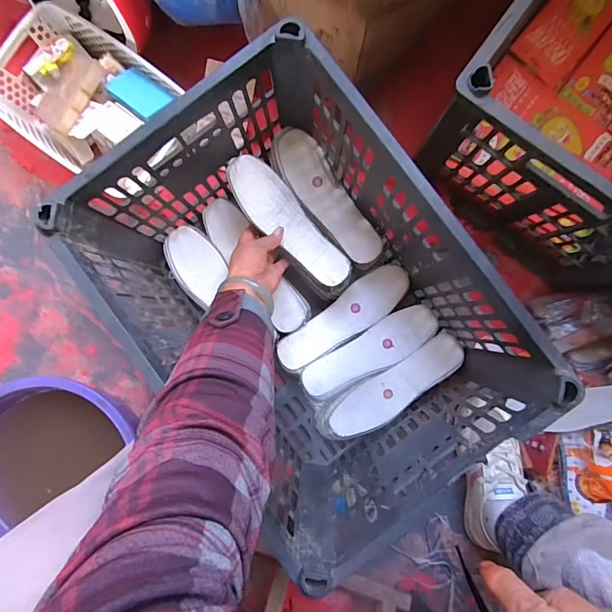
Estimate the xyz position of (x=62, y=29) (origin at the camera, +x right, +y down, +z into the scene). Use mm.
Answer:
(-394, -446, 631)

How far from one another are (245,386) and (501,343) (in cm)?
30.9

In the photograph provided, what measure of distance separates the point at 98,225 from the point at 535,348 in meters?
0.498

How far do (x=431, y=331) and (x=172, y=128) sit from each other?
0.449m

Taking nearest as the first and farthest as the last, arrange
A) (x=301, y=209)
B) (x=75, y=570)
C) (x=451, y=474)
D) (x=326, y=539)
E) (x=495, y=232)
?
(x=75, y=570)
(x=451, y=474)
(x=326, y=539)
(x=301, y=209)
(x=495, y=232)

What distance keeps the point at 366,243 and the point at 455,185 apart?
177 mm

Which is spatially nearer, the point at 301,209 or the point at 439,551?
the point at 301,209

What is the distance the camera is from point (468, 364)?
58.4 cm

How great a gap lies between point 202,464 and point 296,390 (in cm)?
40.5

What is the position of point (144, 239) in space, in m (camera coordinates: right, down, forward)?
(-0.240, -0.099, 0.579)

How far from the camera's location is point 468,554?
0.643 metres

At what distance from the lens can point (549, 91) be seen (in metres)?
0.587

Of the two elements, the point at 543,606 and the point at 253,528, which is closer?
the point at 543,606

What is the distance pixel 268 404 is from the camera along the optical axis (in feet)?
1.152

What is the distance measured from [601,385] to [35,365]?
90.4 centimetres

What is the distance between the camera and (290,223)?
559 mm

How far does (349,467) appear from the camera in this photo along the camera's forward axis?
57.4 cm

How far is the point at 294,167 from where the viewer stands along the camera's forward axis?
573 mm

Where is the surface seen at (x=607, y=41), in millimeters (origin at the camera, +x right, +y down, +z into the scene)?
(456, -400, 589)

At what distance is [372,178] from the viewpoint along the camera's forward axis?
0.483 metres

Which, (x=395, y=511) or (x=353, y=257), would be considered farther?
(x=353, y=257)

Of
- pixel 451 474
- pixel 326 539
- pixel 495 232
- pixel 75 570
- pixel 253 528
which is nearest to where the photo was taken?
pixel 75 570

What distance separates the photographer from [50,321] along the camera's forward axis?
0.681 meters
